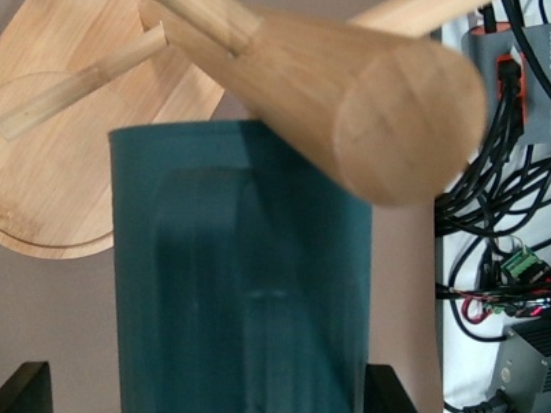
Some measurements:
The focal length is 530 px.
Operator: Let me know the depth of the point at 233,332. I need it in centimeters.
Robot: 12.3 centimeters
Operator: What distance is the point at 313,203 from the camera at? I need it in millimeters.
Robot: 130 millimeters
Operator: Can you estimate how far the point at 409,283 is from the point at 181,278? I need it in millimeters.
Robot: 401 millimeters
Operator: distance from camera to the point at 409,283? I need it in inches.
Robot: 19.3 inches
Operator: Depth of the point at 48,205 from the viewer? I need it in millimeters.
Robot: 344 millimeters
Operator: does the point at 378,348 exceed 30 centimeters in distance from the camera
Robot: yes
